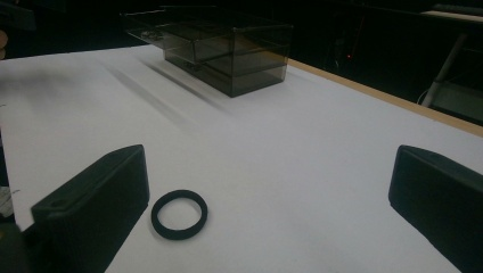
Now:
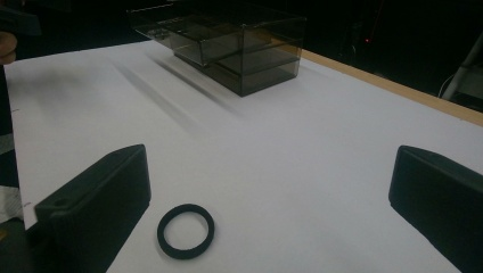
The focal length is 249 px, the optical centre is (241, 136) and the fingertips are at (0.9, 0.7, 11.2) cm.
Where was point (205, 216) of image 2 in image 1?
[198, 202]
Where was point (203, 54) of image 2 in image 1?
[196, 53]
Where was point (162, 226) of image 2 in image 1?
[156, 209]
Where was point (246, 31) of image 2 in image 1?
[237, 34]
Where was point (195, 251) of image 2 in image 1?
[188, 232]
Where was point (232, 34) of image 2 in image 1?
[224, 36]
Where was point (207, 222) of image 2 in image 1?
[201, 207]
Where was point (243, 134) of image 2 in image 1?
[234, 130]
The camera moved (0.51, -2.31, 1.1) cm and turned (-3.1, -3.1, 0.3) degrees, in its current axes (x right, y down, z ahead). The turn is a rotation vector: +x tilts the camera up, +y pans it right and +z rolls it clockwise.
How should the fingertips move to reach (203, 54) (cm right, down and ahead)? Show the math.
In image 1: (196, 53)
Lens distortion: small
With the camera's turn undone = (196, 53) rotated by (3.1, 3.1, -0.3) degrees = (209, 39)
Disparity in y = 39 − 54 = -15 px
Pixels from centre = 39 − 136 = -97 px
Depth = (focal length × move down − pixels from centre × move ahead) / disparity = (249 × (-2.31) − (-97) × 1.1) / (-15) = (-575.19 − (-106.7)) / (-15) = -468.49 / (-15) = 31.2 cm
Right of the camera = (x − centre x) × depth / focal length = (203 − 241) × 31.2 / 249 = -4.8 cm
Down from the camera = (y − centre y) × depth / focal length = (54 − 136) × 31.2 / 249 = -10.3 cm
From the fingertips = (right, down, depth) − fingertips = (-4.8, -10.3, 31.2) − (0.9, 0.7, 11.2) = (-5.7, -11.0, 20.0) cm
Between the fingers? no
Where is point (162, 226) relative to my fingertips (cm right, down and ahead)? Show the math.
In image 1: (156, 209)
Lens distortion: small
With the camera's turn undone = (156, 209) rotated by (3.1, 3.1, -0.3) degrees = (172, 194)
Disparity in y = 194 − 226 = -32 px
Pixels from centre = 194 − 136 = 58 px
Depth = (focal length × move down − pixels from centre × move ahead) / disparity = (249 × (-2.31) − 58 × 1.1) / (-32) = (-575.19 − 63.8) / (-32) = -638.99 / (-32) = 20.0 cm
Right of the camera ≈ -6.4 cm
Down from the camera ≈ 7.4 cm
From the fingertips = (right, down, depth) − fingertips = (-6.4, 7.4, 20.0) − (0.9, 0.7, 11.2) = (-7.3, 6.7, 8.8) cm
Between the fingers? no
